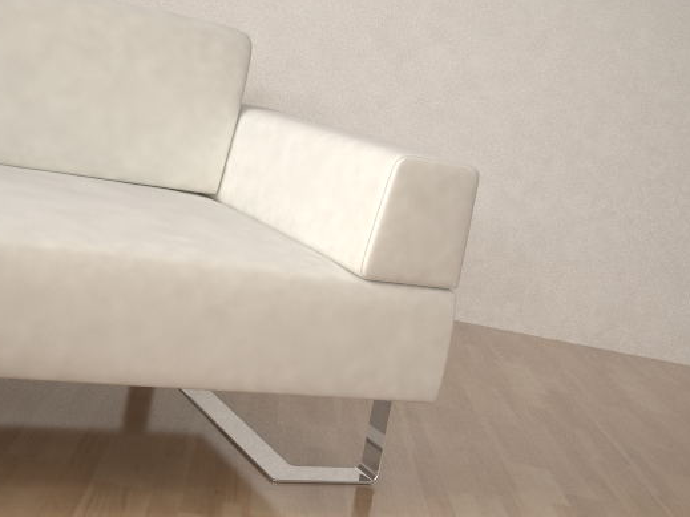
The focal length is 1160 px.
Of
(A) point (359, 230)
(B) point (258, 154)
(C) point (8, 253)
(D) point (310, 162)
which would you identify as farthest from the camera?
(B) point (258, 154)

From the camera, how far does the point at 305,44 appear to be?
141 inches

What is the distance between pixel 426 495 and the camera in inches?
82.9

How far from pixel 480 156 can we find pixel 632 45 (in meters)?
0.59

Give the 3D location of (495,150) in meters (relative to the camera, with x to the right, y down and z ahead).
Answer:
(0.47, -0.34, 3.66)

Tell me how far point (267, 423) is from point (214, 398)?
135mm

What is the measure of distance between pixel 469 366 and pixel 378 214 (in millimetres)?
1395

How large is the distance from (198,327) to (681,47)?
2424 millimetres

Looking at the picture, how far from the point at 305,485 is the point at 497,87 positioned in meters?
1.92

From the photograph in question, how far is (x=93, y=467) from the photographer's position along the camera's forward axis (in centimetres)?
191

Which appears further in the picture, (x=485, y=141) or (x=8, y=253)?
(x=485, y=141)

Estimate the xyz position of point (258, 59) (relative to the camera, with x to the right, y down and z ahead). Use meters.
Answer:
(-0.27, -0.62, 3.58)

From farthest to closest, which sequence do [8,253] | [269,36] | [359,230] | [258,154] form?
[269,36] → [258,154] → [359,230] → [8,253]

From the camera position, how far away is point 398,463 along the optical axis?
7.36 ft

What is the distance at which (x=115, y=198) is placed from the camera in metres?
1.97

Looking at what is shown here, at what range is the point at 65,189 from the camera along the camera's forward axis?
1.96 metres

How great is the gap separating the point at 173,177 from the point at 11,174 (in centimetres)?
37

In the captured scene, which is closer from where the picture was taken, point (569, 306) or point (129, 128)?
point (129, 128)

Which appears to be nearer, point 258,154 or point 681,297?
point 258,154

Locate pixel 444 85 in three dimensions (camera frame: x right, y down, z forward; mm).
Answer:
(313, -538, 3623)

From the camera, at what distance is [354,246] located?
1854mm

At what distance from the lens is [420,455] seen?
2.32m

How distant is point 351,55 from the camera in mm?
3593
